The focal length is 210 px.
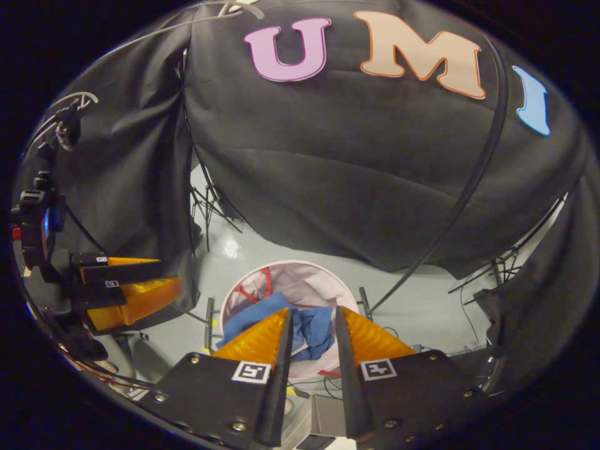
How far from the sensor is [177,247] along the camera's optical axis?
0.883 metres

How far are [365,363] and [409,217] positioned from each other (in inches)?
27.96

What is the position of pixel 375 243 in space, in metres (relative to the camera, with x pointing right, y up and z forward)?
(0.344, -0.094, 0.855)

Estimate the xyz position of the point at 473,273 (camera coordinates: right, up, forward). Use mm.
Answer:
(1411, -442, 1119)

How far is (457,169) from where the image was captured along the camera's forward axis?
0.440 metres

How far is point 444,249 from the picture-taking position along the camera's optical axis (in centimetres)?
77.2

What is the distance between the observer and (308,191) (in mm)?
718

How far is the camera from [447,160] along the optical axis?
441 millimetres

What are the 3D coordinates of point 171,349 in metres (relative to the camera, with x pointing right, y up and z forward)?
(-0.803, -0.841, 0.787)

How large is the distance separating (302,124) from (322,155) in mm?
132

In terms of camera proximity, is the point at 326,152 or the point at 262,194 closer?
the point at 326,152

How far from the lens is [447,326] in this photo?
92.9 cm

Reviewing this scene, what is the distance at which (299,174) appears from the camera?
2.205 feet

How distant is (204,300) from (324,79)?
1.276 m

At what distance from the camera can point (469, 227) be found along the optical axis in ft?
1.896

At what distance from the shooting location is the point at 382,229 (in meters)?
0.763

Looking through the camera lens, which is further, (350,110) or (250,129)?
(250,129)

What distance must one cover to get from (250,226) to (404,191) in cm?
84.2

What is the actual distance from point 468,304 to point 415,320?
0.562m

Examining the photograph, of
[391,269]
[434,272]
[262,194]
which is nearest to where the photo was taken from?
[262,194]

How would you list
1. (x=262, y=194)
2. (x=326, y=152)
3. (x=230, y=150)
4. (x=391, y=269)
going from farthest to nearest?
(x=391, y=269), (x=262, y=194), (x=230, y=150), (x=326, y=152)

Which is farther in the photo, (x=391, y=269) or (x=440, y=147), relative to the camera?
(x=391, y=269)

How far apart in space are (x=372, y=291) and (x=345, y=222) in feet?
1.964
